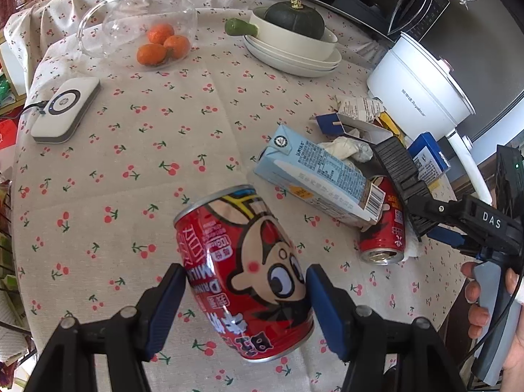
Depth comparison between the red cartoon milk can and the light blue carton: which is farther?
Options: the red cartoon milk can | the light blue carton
the light blue carton
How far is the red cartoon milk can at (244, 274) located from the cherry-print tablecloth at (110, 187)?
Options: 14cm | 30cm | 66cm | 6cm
14cm
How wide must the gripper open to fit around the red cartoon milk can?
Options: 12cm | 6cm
6cm
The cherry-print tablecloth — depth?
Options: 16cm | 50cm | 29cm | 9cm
16cm
